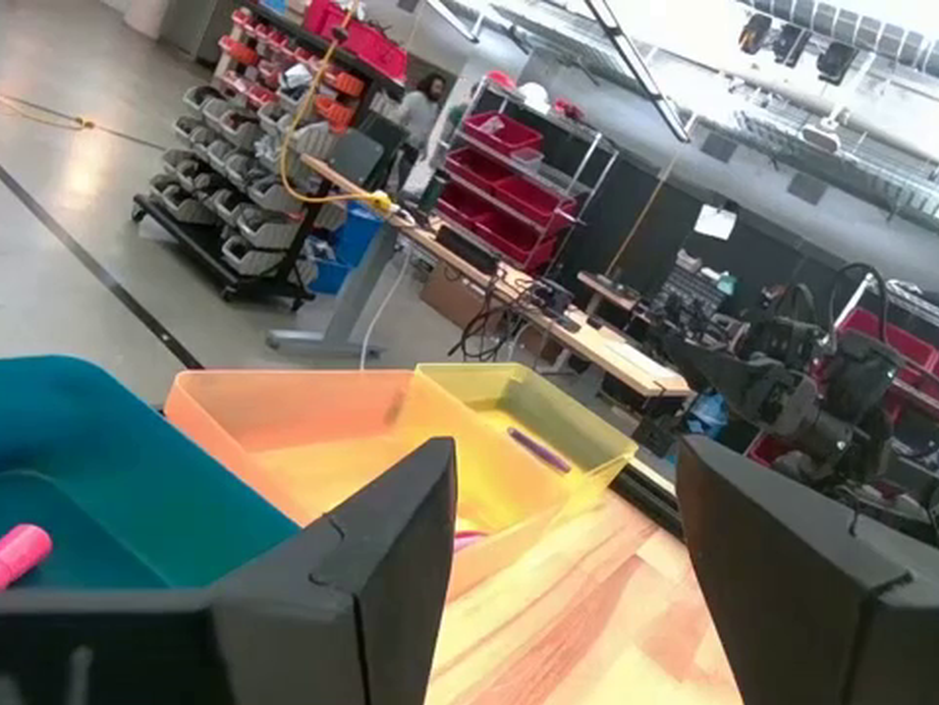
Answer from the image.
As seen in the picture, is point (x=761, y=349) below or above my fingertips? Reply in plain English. Point (x=761, y=349) appears above the fingertips in the picture.
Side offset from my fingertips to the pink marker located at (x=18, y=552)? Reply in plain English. 21.9cm left, roughly.
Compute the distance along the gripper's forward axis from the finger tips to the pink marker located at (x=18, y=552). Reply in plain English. 12.3cm or so.
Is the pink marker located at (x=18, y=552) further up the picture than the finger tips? No.
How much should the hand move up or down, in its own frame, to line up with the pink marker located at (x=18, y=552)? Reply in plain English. Nudge it 11.1cm down.
